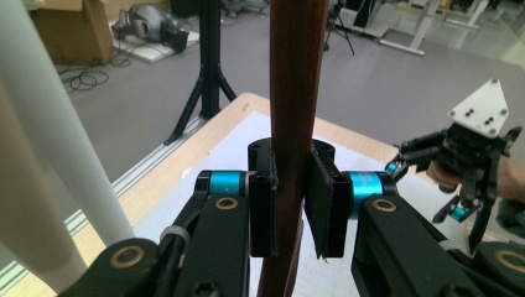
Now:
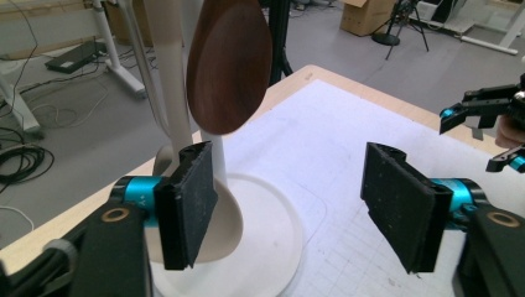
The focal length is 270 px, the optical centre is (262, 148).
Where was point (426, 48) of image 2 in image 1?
[352, 52]
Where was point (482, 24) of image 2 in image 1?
[394, 28]
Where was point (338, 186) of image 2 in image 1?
hidden
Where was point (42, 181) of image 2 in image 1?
out of view
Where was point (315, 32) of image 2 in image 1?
[249, 41]
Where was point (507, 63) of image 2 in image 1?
[417, 64]
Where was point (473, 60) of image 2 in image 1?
[391, 61]
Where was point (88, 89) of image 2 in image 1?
out of view
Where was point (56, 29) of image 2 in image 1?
out of view
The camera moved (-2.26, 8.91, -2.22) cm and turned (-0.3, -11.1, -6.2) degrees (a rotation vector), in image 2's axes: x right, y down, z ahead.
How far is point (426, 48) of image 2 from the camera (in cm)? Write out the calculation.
In image 1: (352, 52)
Lens distortion: small
Corrected for the turn = (352, 52) rotated by (0.3, 11.1, 6.2) degrees = (427, 56)
Parallax in y = 56 - 48 = 8 px, too small to triangulate
Estimated depth: about 263.2 cm
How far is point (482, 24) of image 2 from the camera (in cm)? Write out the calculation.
In image 1: (394, 28)
Lens distortion: small
Corrected for the turn = (394, 28) rotated by (0.3, 11.1, 6.2) degrees = (482, 30)
Parallax in y = 30 - 24 = 6 px, too small to triangulate
Estimated depth: about 329.7 cm
